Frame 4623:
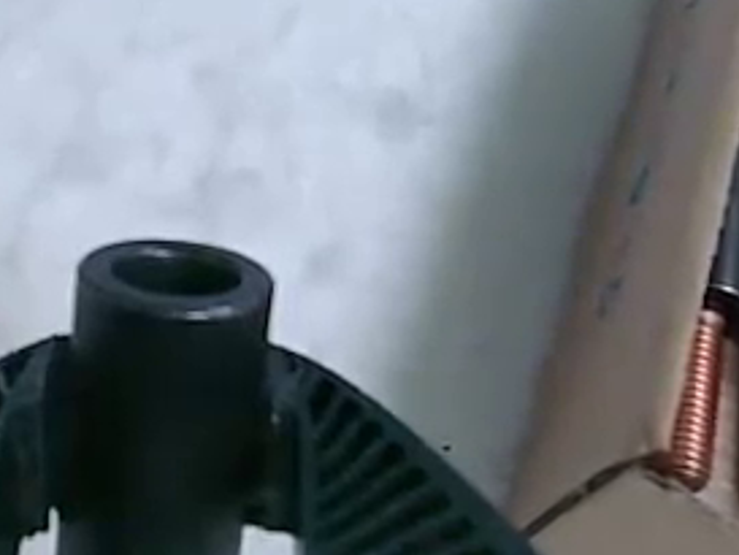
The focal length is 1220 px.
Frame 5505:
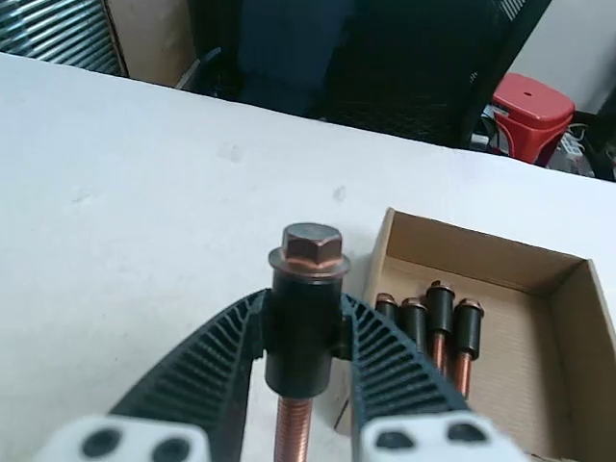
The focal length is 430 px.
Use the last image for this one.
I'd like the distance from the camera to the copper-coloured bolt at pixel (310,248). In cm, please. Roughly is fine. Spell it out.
twelve centimetres
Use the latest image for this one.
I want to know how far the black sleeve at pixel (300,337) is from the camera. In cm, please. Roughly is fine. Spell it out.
twelve centimetres
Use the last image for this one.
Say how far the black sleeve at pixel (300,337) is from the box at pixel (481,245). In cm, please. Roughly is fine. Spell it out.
twenty-four centimetres
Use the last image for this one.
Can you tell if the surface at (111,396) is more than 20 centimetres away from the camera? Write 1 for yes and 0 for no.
1
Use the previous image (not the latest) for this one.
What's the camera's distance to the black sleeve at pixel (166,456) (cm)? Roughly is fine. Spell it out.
twelve centimetres
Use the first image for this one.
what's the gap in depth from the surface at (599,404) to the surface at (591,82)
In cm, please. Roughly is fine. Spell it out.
eight centimetres
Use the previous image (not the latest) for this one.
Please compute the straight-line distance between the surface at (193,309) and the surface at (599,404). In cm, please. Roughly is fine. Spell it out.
eight centimetres
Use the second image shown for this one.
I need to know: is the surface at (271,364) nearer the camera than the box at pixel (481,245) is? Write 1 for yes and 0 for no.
1
